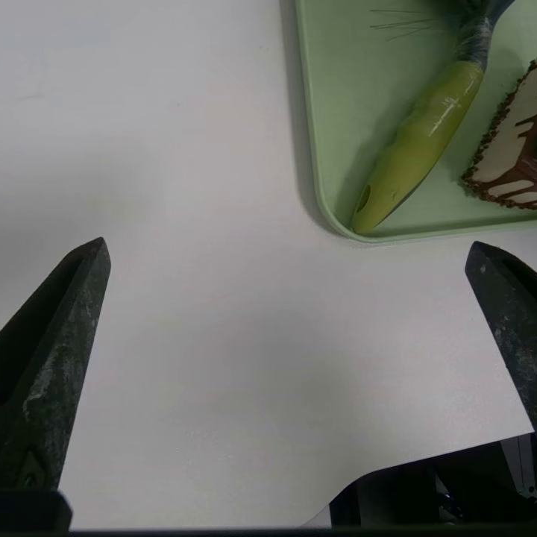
Can you estimate how wide the green handle near (407, 161) actually is (m)?
Roughly 0.028 meters

What is the true length of the green handle near (407, 161), not its size in pixels (m)?
Roughly 0.118 meters

Give me the depth of the green handle near (407, 161). Use m.
Roughly 0.269 meters

